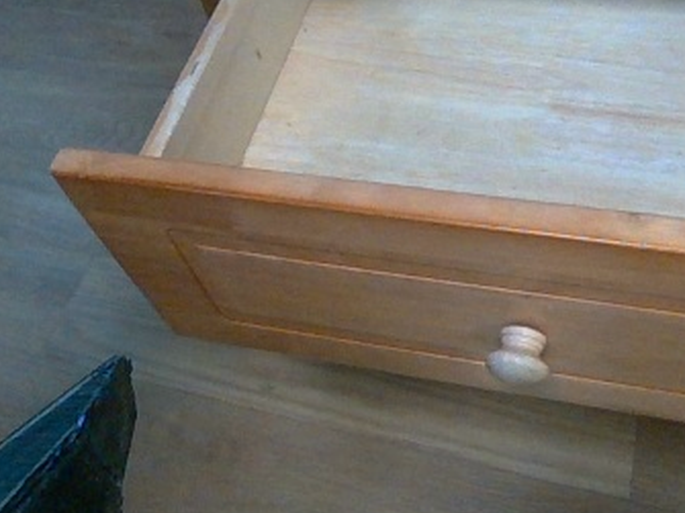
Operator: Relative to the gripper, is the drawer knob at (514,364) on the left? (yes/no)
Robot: no
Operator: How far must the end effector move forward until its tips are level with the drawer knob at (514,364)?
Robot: The drawer knob at (514,364) is 164mm ahead.
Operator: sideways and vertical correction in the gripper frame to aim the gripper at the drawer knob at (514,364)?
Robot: It's 41mm right and 144mm down in the gripper's frame.
